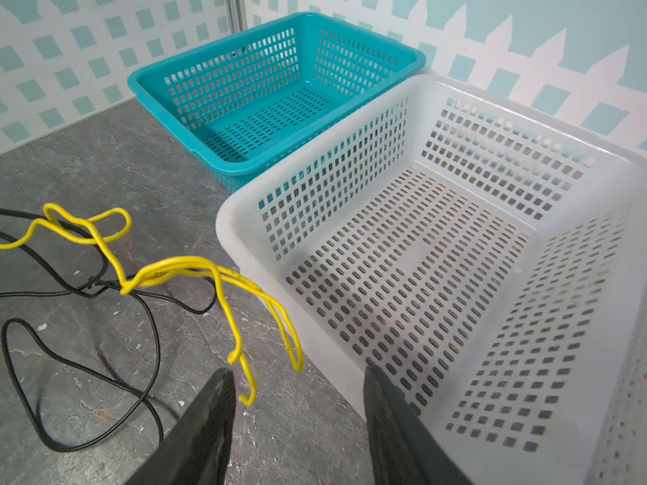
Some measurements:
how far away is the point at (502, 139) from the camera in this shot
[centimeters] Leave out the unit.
34.3
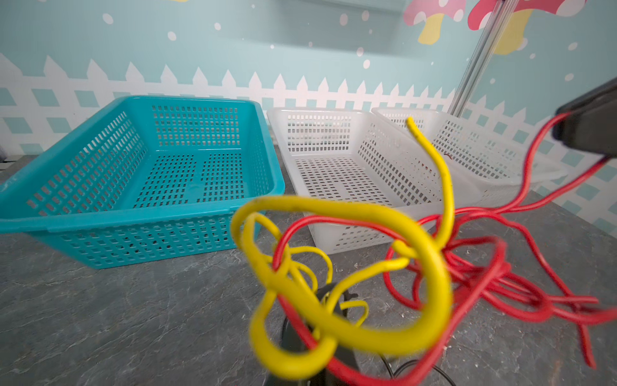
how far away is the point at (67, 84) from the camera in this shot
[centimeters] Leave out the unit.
41.3
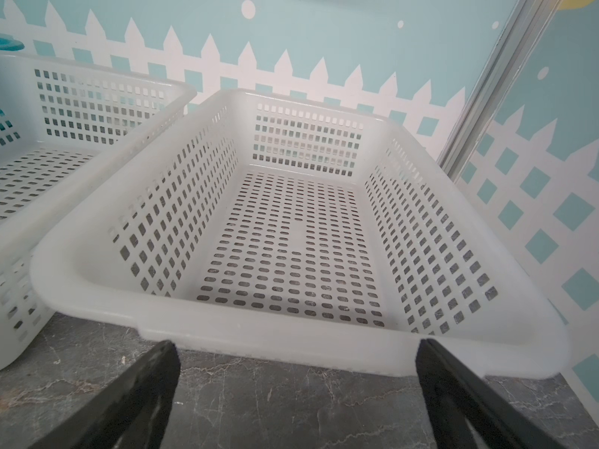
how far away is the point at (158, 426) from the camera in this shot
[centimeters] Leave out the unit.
8.5
